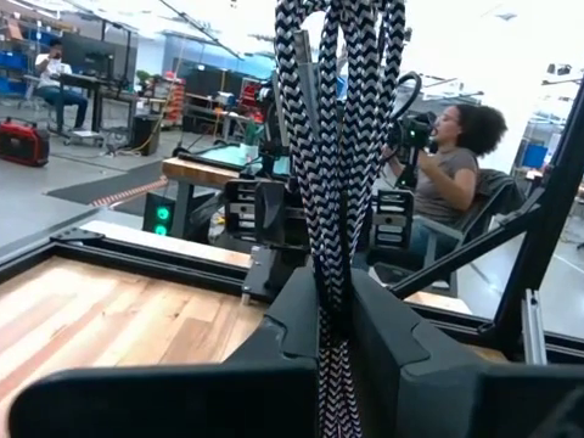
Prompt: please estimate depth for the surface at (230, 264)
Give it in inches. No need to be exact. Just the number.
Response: 27

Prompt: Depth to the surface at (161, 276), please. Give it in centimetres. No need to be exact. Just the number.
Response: 62

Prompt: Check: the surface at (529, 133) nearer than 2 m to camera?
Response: No

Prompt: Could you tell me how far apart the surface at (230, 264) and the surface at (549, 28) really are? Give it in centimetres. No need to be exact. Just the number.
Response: 463

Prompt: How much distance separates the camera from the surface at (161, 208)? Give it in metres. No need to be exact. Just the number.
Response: 2.26

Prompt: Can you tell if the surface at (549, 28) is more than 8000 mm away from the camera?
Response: No

